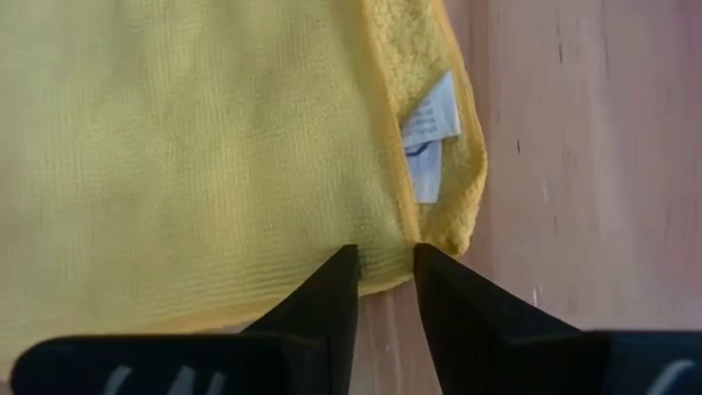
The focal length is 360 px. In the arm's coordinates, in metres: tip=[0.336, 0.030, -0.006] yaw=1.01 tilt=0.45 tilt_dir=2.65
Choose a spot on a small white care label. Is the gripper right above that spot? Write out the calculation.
Small white care label: pixel (432, 134)
Going straight down, the gripper lands at: (389, 259)
Error right in the picture ~ 0.014 m
Error up in the picture ~ 0.040 m
Picture right, in the arm's axes = (cos(yaw), sin(yaw)) = (cos(1.01), sin(1.01)) = (0.532, 0.847)
Picture up, in the arm's axes = (-sin(yaw), cos(yaw)) = (-0.847, 0.532)
Move = error right * picture right + error up * picture up = 0.014 * (0.532, 0.847) + 0.040 * (-0.847, 0.532) = (-0.026, 0.033) m
Goal = tip + move = (0.336, 0.030) + (-0.026, 0.033) = (0.310, 0.063) m
Distance to move = sqrt((-0.026)**2 + 0.033**2) = 0.042 m
Lined up (within 0.02 m)? 0.042 >= 0.02, so no
